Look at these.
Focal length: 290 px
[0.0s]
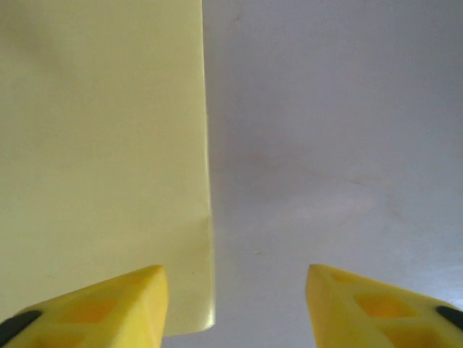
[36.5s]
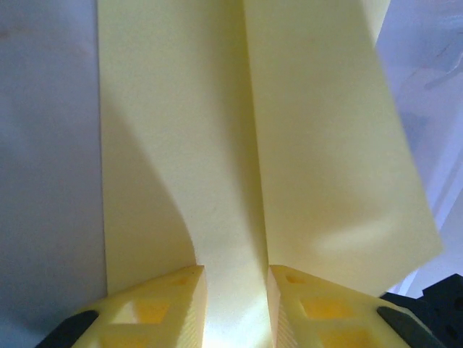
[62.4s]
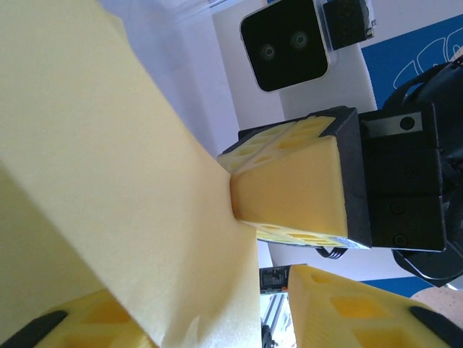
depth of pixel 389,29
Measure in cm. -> 61.7 centimetres
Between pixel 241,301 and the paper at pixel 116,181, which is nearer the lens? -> the paper at pixel 116,181
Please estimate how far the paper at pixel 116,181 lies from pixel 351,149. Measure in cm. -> 8.7 centimetres
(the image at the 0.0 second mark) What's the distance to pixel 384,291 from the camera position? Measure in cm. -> 7.0 centimetres
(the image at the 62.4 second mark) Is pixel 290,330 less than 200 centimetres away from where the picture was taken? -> yes
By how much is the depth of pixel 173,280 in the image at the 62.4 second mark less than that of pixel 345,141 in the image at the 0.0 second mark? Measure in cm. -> 5.1 centimetres
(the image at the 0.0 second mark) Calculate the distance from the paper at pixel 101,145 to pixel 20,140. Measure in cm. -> 3.0 centimetres
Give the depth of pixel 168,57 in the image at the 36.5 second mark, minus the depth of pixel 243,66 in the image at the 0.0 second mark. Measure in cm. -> -4.1 centimetres
